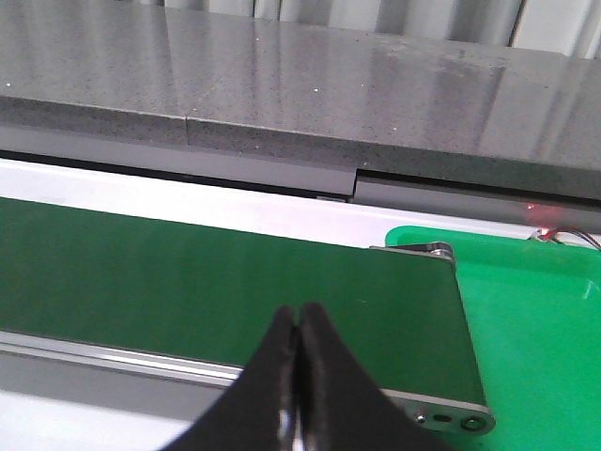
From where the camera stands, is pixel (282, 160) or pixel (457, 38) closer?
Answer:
pixel (282, 160)
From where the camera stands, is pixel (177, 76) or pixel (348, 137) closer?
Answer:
pixel (348, 137)
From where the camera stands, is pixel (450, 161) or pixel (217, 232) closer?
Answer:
pixel (217, 232)
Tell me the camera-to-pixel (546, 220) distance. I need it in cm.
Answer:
60.7 cm
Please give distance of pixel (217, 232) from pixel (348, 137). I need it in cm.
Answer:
22.7 cm
